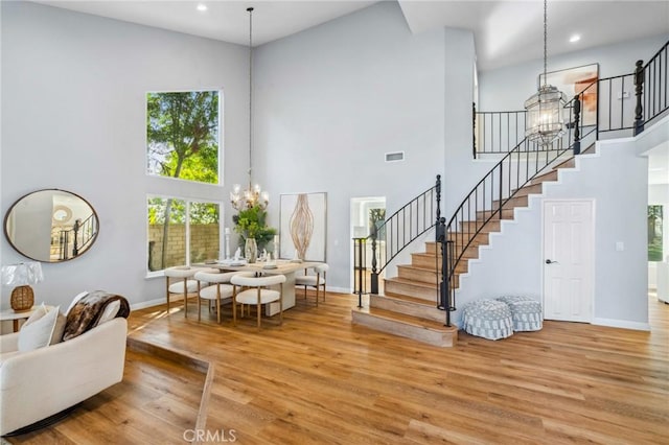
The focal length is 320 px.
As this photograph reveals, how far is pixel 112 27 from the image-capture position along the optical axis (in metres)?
5.39

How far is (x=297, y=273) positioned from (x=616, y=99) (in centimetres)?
746

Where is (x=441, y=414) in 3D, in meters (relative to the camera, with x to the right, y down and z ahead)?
(0.85, 1.52, 2.53)

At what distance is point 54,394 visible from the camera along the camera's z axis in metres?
2.56

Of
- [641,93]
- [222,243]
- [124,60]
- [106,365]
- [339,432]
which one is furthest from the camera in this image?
[222,243]

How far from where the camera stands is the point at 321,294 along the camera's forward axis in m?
6.80

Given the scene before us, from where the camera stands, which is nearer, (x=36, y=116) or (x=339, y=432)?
(x=339, y=432)

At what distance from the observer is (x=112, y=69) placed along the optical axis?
17.6 feet

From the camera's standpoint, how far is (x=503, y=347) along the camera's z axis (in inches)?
154

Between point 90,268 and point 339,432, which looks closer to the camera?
point 339,432

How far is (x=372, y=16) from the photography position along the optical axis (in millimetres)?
6691

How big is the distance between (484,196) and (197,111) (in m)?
6.16

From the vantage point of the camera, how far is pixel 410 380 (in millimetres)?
3059

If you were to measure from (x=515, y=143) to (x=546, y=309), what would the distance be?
385 cm

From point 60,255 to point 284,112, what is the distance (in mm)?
5215

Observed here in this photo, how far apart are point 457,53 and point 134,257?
22.7ft

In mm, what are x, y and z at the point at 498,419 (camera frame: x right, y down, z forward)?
(1258, 1515, 2463)

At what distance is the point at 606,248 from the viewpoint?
4664 mm

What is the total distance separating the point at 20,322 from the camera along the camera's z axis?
14.3 ft

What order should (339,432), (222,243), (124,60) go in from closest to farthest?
(339,432)
(124,60)
(222,243)

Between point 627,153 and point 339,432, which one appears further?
point 627,153

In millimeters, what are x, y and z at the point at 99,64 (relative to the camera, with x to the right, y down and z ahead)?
(-3834, -2587, 5234)

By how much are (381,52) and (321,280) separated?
4938 millimetres
